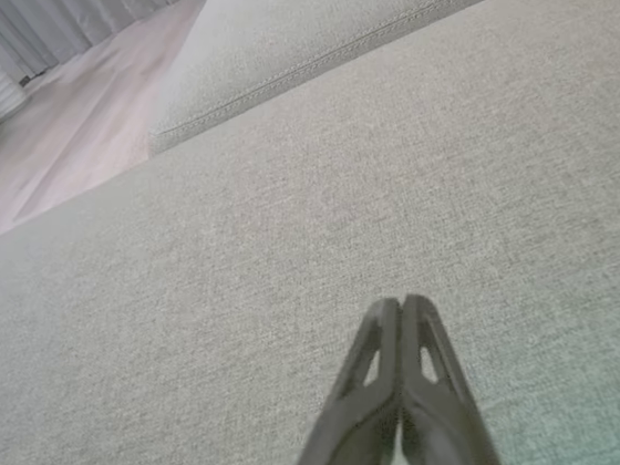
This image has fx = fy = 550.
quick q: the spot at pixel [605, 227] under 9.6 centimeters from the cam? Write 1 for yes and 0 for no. 0
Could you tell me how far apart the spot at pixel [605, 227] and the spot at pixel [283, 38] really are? 48.7 centimeters.
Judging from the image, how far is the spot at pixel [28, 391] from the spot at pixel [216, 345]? 9.7 centimeters.
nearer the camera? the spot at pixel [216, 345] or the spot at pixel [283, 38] The spot at pixel [216, 345].
